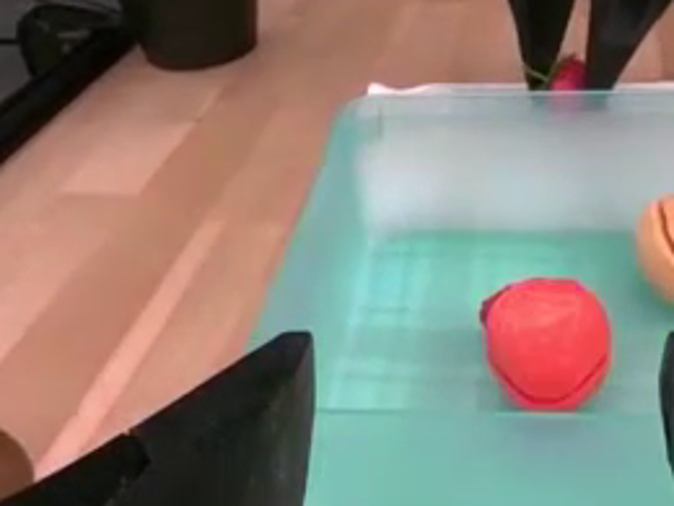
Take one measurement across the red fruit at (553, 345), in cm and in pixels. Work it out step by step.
Real size ≈ 4.1 cm
Edge pixels: (486, 345), (610, 345)
Size in pixels = 610 - 486 = 124 px
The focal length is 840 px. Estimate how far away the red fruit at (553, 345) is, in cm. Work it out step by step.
Depth = focal length · real size / size in pixels = 840 · 4.1 / 124 = 27.8 cm
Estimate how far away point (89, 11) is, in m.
0.606
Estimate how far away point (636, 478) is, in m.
0.223
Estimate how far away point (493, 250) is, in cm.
38.4
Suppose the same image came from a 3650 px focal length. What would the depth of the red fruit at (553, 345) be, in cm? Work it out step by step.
Depth = focal length · real size / size in pixels = 3650 · 4.1 / 124 = 120.7 cm
